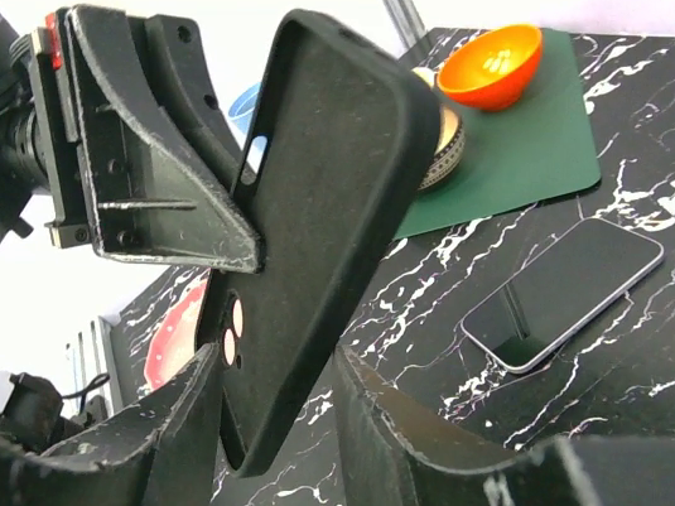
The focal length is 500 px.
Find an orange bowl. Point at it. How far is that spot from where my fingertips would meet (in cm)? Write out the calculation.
Where the fingertips would meet: pixel (276, 353), depth ≈ 14.9 cm
Orange bowl: pixel (500, 70), depth ≈ 57.1 cm
Ahead = object depth - fingertip depth = 57.1 - 14.9 = 42.2 cm
Right of the fingertips ≈ 25.5 cm
Down from the fingertips ≈ -27.5 cm
Distance = √(ahead² + right² + down²) = √(42.2² + 25.5² + (-27.5)²) = 56.5 cm
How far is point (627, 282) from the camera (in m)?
0.36
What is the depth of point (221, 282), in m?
0.20
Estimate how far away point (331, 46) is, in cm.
12.5
